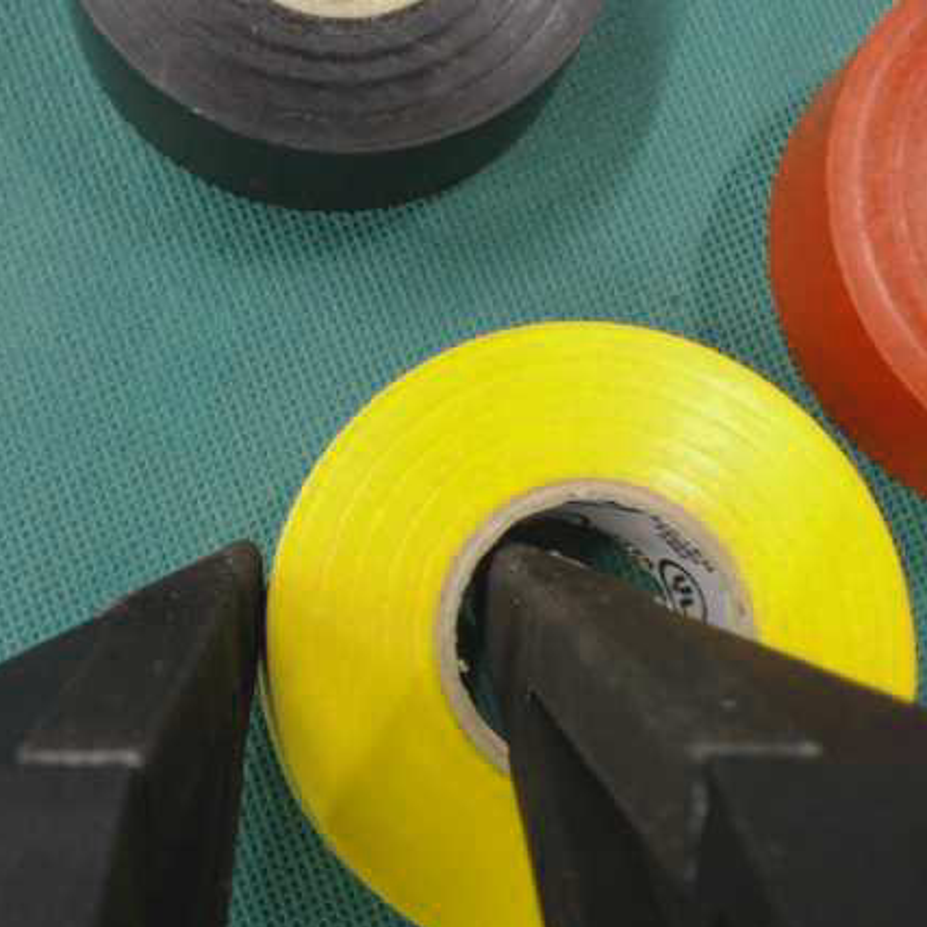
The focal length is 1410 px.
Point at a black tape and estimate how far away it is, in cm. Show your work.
Position in the image: (294, 109)
Opposite edges: (116, 105), (539, 105)
Size in pixels = 539 - 116 = 423 px
Physical size ≈ 5.3 cm
Distance from the camera = focal length * physical size / size in pixels = 1410 * 5.3 / 423 = 17.7 cm
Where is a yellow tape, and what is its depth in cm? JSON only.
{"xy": [565, 411], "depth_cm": 16.8}
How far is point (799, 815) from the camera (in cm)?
7.9
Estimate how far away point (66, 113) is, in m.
0.183
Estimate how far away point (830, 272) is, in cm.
17.0
